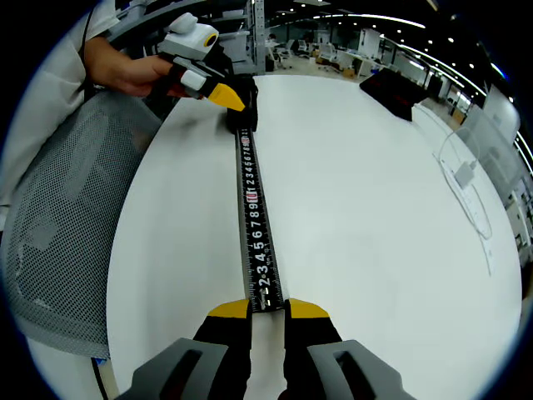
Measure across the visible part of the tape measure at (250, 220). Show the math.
Actual span ≈ 2.5 cm
Endpoints: (240, 222), (267, 217)
Span in the image = √((267 - 240)² + (222 - 217)²) = 27 px
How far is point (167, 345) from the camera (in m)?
0.102
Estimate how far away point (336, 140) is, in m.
0.239
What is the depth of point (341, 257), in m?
0.147
